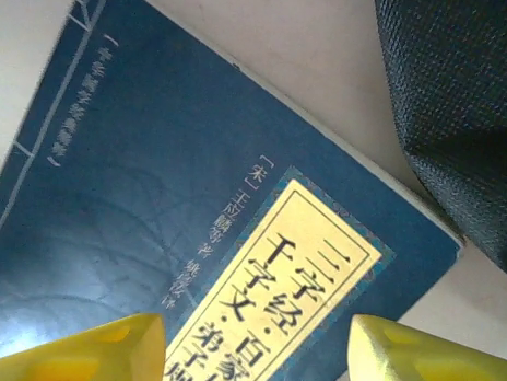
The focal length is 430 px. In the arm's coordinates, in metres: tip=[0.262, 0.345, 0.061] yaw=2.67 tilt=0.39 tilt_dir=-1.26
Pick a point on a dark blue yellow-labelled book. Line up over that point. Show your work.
Dark blue yellow-labelled book: pixel (200, 237)
Going straight down, the gripper lands at: (286, 281)
Gap right in the picture: about -0.027 m
Gap up in the picture: about 0.011 m
Picture right, in the arm's axes = (cos(yaw), sin(yaw)) = (cos(2.67), sin(2.67)) = (-0.891, 0.454)
Picture up, in the arm's axes = (-sin(yaw), cos(yaw)) = (-0.454, -0.891)
Move = gap right * picture right + gap up * picture up = -0.027 * (-0.891, 0.454) + 0.011 * (-0.454, -0.891) = (0.019, -0.022) m
Target = tip + move = (0.262, 0.345) + (0.019, -0.022) = (0.281, 0.323) m
Length of the move = sqrt(0.019^2 + (-0.022)^2) = 0.029 m
Lined up before moving (within 0.02 m)? 0.029 >= 0.02, so no
